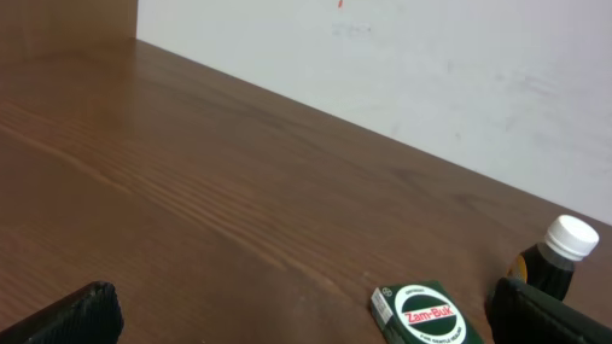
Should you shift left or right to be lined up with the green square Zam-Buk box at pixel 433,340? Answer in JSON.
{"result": "right"}
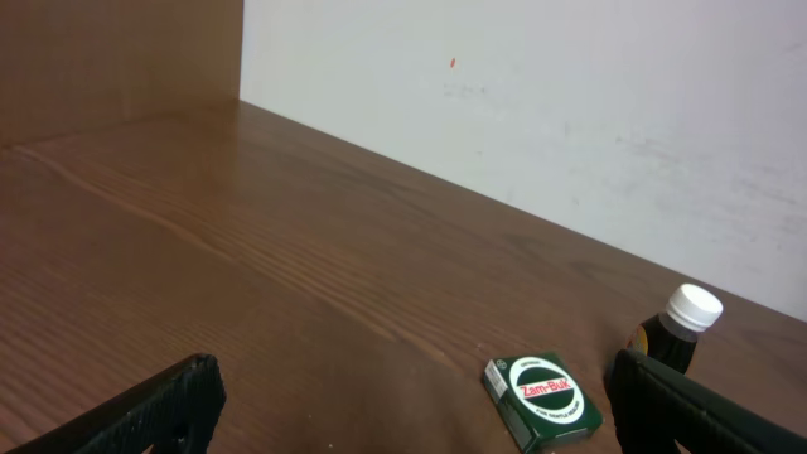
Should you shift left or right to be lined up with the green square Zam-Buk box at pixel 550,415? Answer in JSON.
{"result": "right"}
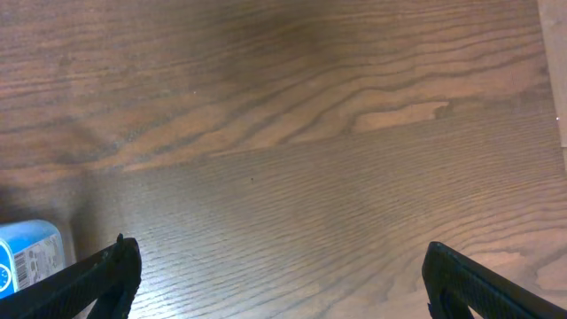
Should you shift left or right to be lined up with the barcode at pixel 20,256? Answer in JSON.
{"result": "left"}
